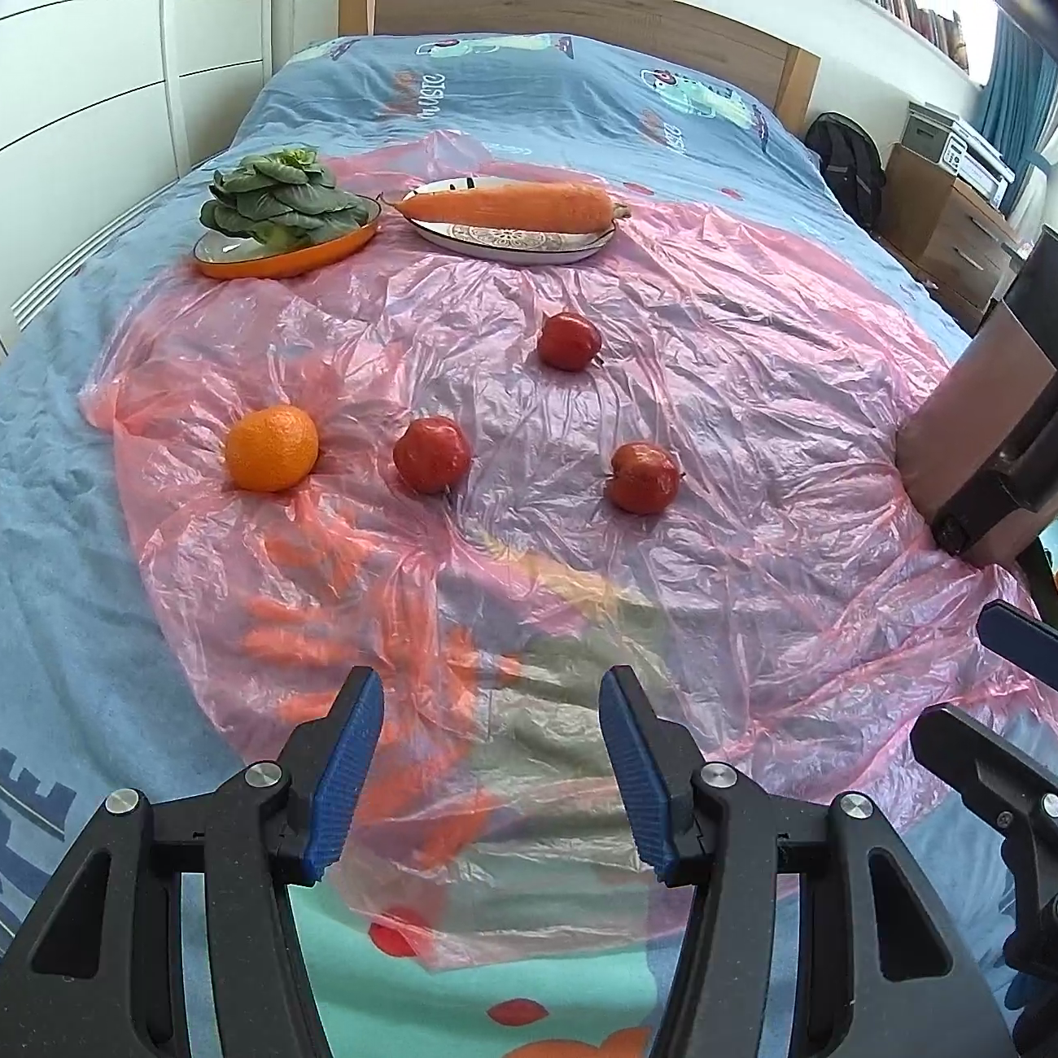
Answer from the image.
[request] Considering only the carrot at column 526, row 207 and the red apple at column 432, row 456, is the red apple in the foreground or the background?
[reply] The foreground.
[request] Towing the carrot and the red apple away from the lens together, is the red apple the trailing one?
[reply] Yes.
